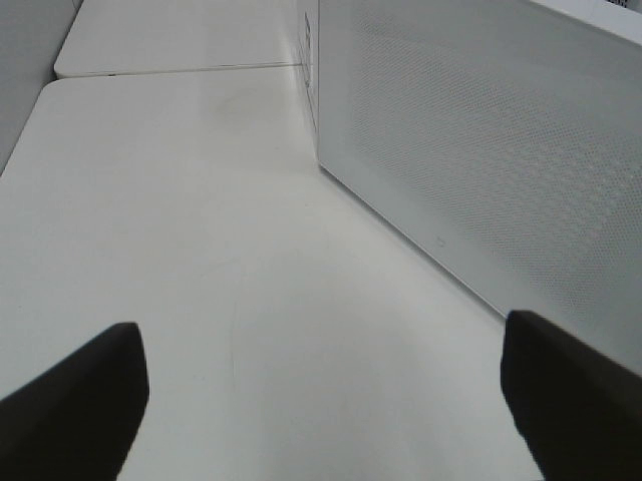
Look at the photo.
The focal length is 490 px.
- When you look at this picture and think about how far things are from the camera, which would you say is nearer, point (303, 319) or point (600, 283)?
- point (600, 283)
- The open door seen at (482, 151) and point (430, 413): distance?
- roughly 19.4 cm
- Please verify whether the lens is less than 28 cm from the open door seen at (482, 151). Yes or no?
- No.
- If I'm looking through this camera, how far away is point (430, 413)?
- About 36.7 cm.
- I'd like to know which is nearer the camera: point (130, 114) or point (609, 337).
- It's point (609, 337).
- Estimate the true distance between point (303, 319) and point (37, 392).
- Straight line: 34.2 cm.
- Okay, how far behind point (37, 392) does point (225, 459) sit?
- Just about 25.9 cm.
